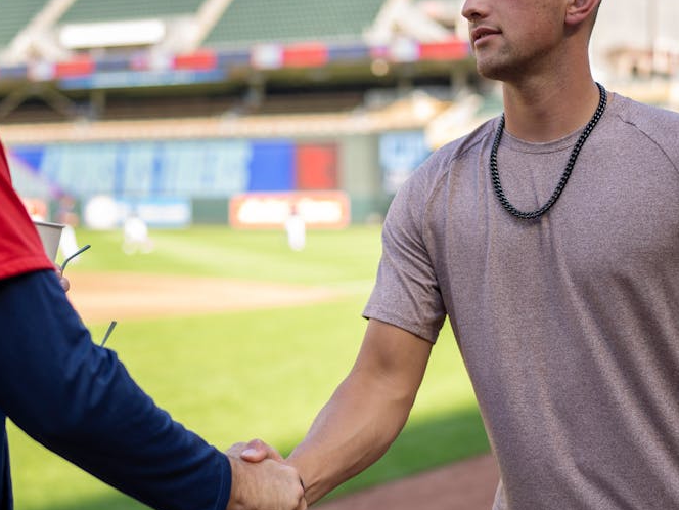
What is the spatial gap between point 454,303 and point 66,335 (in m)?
1.00

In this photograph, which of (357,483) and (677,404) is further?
(357,483)

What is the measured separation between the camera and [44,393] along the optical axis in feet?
5.60

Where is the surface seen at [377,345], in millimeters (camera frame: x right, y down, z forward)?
(87, 208, 2651)

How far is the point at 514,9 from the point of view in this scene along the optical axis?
7.90ft

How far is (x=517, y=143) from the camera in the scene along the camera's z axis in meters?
2.43

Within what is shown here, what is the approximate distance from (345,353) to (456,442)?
437 cm

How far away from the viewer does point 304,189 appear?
135ft

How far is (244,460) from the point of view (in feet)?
7.84

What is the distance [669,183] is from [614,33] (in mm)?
61351

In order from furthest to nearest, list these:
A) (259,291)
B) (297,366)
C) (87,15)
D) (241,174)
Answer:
(87,15) → (241,174) → (259,291) → (297,366)

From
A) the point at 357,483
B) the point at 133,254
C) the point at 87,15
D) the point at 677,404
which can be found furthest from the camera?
the point at 87,15

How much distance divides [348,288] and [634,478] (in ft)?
63.8

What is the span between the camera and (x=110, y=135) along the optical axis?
46028 mm

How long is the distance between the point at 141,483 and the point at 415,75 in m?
45.7

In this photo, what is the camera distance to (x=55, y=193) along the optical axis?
1730 inches

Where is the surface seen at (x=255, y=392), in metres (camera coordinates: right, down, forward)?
(-0.83, 1.34, 11.20)

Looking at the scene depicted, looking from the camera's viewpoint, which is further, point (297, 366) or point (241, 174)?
point (241, 174)

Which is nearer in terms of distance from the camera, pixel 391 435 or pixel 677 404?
pixel 677 404

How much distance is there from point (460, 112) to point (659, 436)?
3995cm

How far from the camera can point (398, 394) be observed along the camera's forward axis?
105 inches

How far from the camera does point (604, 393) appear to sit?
224 centimetres

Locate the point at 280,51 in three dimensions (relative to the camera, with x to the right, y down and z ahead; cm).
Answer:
(-232, -797, 4519)
